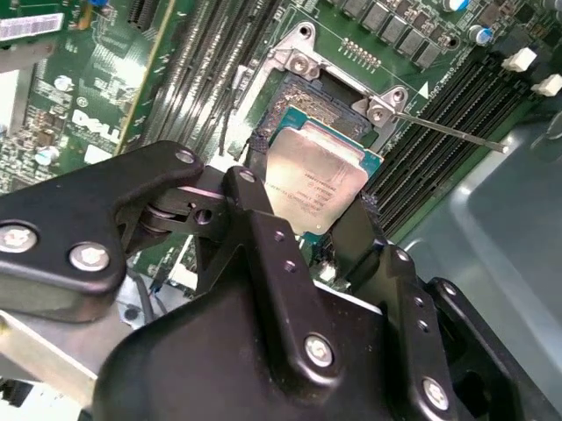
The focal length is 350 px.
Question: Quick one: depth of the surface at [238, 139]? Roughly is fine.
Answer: Approx. 188 millimetres.

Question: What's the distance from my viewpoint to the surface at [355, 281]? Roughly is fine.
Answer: Approx. 128 millimetres.

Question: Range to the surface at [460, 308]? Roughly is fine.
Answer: Approx. 105 millimetres.

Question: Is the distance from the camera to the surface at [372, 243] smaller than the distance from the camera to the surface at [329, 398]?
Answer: No.

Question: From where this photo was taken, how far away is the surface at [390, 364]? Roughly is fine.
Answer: Approx. 75 millimetres.

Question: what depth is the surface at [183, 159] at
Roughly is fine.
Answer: Approx. 104 millimetres.

